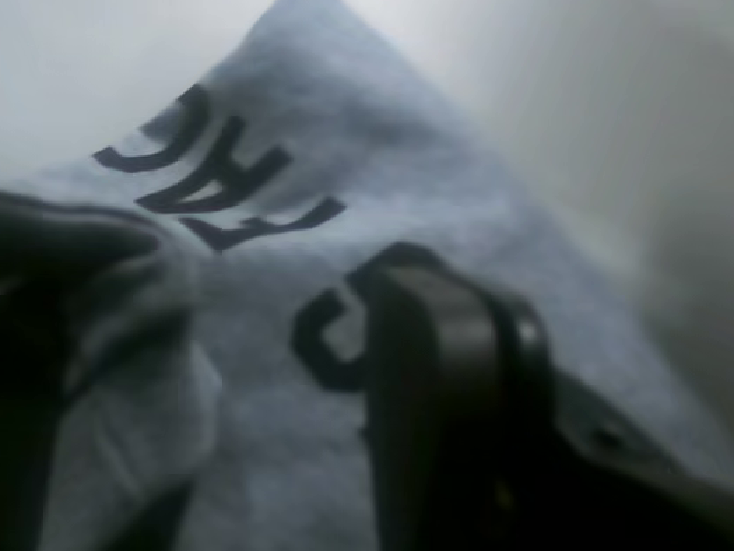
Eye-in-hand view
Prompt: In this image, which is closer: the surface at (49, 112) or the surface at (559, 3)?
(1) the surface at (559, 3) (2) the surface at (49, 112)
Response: (2)

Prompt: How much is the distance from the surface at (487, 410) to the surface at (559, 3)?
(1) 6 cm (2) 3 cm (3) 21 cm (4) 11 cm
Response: (3)

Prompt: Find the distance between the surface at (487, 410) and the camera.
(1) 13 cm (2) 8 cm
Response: (2)

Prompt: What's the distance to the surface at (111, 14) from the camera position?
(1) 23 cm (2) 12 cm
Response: (1)

